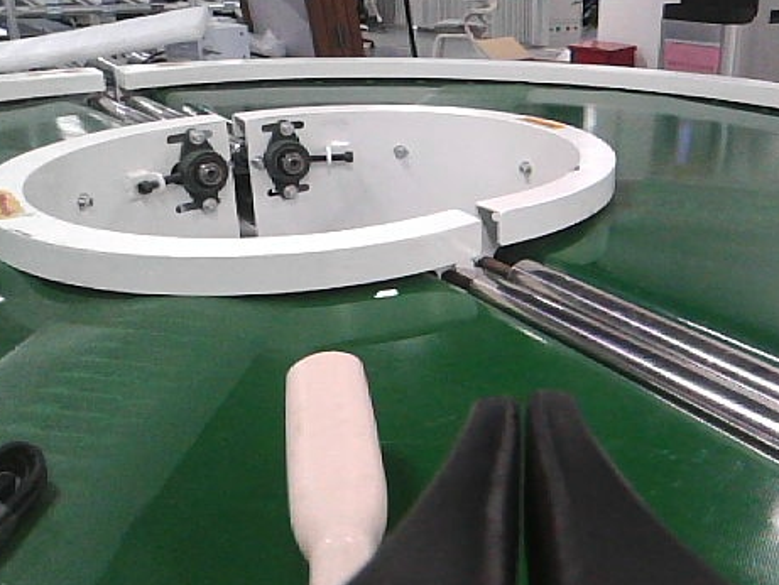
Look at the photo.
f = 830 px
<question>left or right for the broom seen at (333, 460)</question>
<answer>left</answer>
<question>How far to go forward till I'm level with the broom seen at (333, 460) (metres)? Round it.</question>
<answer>approx. 0.18 m</answer>
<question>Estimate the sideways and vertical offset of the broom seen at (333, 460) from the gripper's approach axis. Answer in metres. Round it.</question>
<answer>0.07 m left / 0.13 m down</answer>
